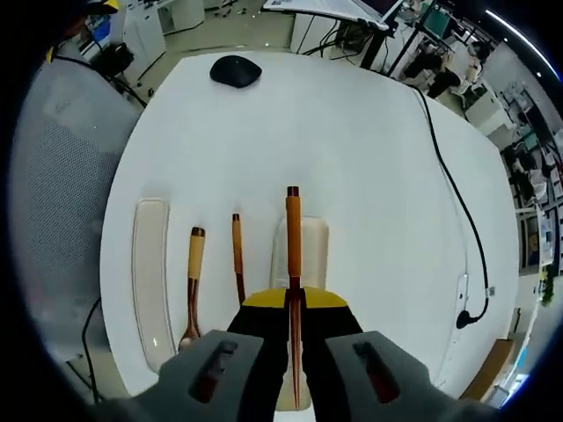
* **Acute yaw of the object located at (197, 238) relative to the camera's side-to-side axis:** 79°
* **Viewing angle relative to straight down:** 15°
